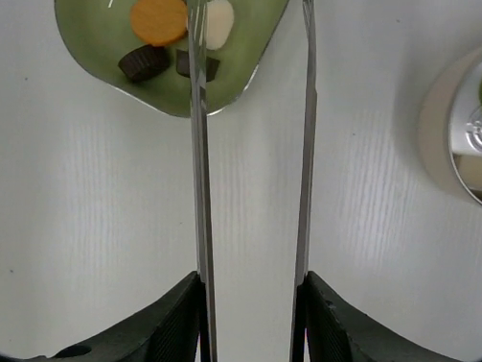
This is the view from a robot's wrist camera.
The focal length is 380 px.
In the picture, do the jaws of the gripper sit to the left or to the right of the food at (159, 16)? Right.
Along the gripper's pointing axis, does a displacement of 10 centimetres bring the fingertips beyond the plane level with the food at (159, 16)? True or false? False.
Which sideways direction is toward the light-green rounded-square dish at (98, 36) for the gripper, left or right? Left.
